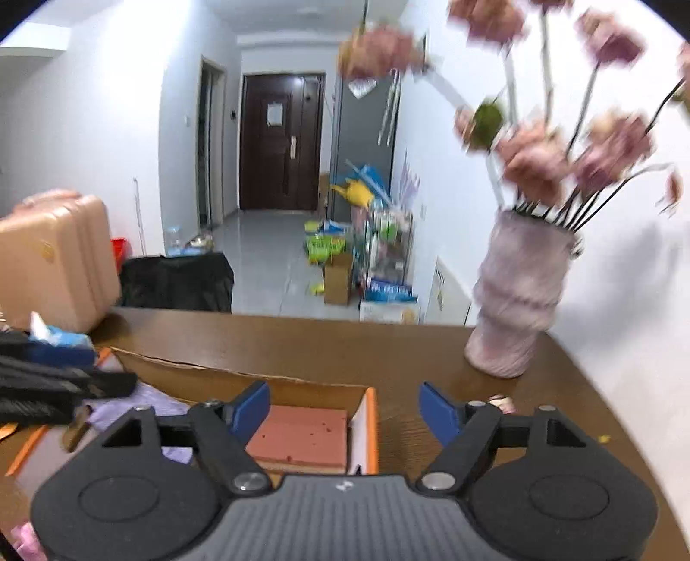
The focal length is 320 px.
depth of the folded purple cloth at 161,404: 0.3 metres
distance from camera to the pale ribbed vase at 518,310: 0.4 metres
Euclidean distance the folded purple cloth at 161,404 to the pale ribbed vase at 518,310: 0.5 metres
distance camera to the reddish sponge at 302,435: 0.3 metres
